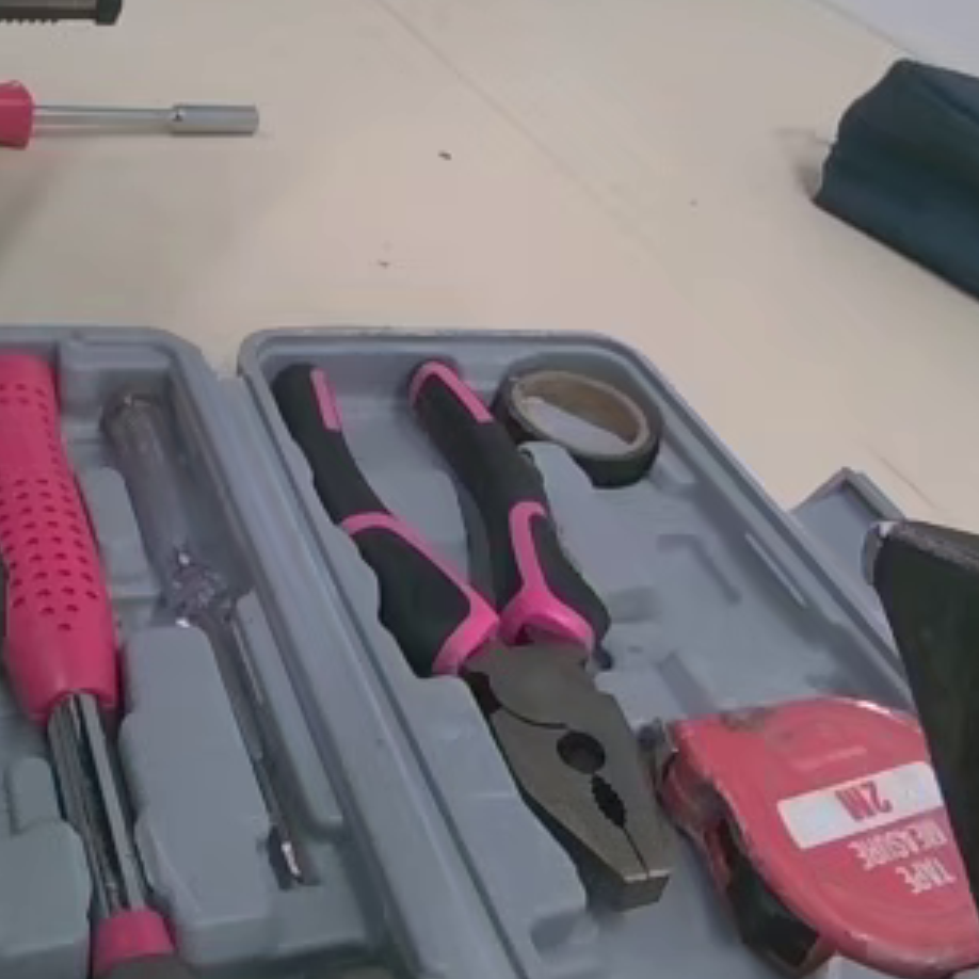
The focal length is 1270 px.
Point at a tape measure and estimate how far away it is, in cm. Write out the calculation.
Position in the image: (814, 807)
Opposite edges: (773, 709), (853, 959)
Size in the image = √((853 − 773)² + (959 − 709)²) = 262 px
Physical size ≈ 5.0 cm
Distance = focal length × physical size / size in the image = 1270 × 5.0 / 262 = 24.2 cm
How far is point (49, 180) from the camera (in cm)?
40.4
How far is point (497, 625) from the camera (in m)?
0.257
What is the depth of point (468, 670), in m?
0.249
